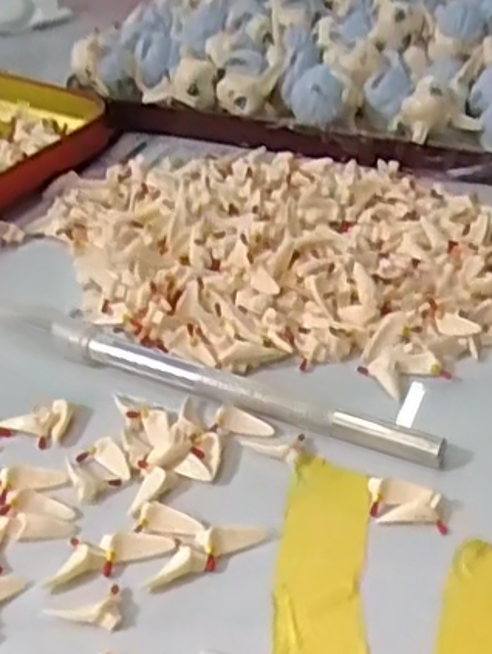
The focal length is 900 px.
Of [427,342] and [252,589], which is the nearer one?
[252,589]

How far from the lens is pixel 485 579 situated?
0.632ft

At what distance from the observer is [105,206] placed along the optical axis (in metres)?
0.335

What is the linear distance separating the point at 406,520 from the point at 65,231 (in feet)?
0.555

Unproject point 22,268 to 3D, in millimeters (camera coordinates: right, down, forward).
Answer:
(-73, -18, 308)

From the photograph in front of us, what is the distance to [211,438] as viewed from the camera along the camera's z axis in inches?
8.99

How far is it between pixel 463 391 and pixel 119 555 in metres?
0.109

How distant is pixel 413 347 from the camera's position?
0.860 ft

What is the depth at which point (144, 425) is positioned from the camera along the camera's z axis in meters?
0.236

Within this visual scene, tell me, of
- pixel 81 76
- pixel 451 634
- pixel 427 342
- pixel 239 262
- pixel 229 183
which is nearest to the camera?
pixel 451 634

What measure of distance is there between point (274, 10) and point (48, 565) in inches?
12.89

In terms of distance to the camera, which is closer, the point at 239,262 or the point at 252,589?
the point at 252,589

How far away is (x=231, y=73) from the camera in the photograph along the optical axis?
1.251 feet

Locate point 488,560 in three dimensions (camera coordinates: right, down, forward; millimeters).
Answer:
(55, 53, 197)

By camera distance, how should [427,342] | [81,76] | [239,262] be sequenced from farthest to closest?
[81,76], [239,262], [427,342]

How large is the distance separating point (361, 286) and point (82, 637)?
13.8 centimetres

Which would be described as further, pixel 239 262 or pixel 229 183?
pixel 229 183

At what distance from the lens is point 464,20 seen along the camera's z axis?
0.399 metres

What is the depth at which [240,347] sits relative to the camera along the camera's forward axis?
0.257m

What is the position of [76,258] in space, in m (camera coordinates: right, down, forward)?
(-0.056, -0.021, 0.309)

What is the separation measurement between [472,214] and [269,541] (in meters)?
0.160

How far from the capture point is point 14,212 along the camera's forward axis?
0.340 m

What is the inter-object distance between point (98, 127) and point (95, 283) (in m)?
0.113
